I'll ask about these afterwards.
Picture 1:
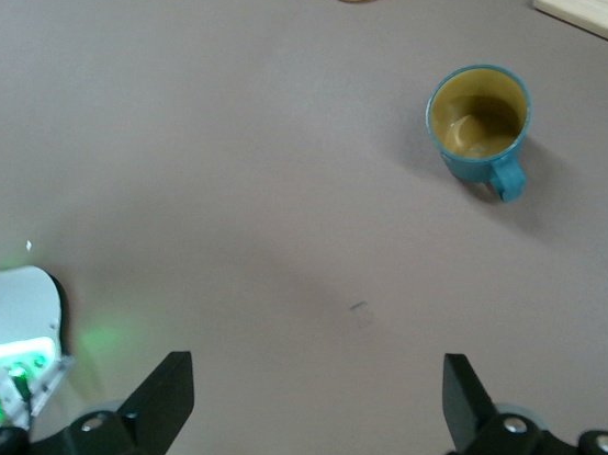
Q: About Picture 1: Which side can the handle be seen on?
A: Right
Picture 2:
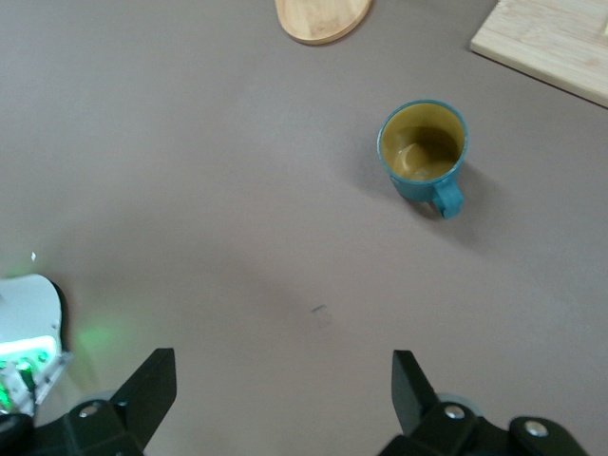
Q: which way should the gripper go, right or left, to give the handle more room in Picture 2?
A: Left
